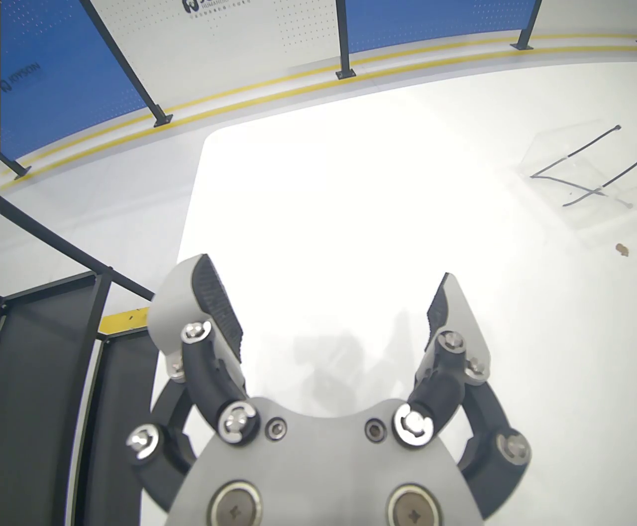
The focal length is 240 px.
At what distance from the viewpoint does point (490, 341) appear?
167 millimetres

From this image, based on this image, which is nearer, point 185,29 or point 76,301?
point 76,301

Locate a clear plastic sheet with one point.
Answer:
(562, 144)

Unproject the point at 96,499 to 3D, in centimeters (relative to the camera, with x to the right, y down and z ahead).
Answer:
(-51.9, 53.9, 46.7)

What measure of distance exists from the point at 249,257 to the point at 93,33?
76.88 inches

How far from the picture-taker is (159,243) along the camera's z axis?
112.1cm

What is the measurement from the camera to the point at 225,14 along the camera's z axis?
1235mm

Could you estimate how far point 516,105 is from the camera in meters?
0.311

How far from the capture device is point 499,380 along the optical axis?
0.504 ft

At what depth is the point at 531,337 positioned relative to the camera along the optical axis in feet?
0.536

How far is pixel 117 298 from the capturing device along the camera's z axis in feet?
3.259

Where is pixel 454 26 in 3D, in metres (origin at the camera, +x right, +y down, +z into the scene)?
(0.926, -1.687, 1.549)

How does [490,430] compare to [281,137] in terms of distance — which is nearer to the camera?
[490,430]

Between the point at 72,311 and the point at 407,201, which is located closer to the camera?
the point at 407,201

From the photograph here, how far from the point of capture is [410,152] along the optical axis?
28.4 centimetres

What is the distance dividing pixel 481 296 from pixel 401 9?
7.138ft

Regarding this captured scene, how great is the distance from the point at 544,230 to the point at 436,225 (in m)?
0.095

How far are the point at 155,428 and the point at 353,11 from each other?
2.205 m
